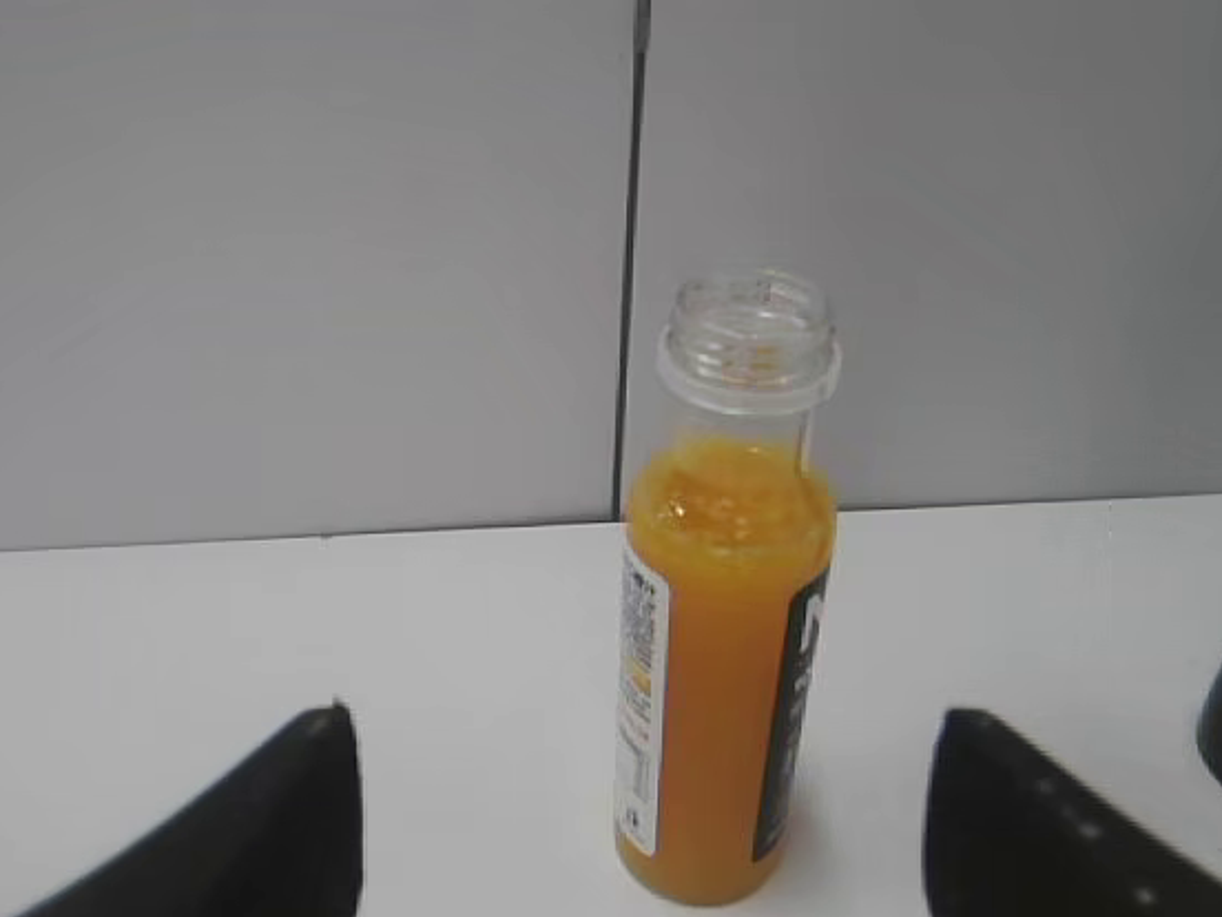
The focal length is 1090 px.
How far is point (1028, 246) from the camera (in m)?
0.415
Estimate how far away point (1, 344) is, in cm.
38.7
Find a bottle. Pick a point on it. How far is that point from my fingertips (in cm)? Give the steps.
Where the fingertips would meet: at (636, 782), depth ~ 12.0 cm
Bottle: at (731, 514), depth ~ 24.6 cm
Ahead = object depth - fingertip depth = 24.6 - 12.0 = 12.6 cm
Right of the fingertips ~ 2.4 cm
Down from the fingertips ~ -2.7 cm
Distance = sqrt(ahead**2 + right**2 + down**2) = sqrt(12.6**2 + 2.4**2 + (-2.7)**2) = 13.1 cm
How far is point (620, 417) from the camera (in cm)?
43.7
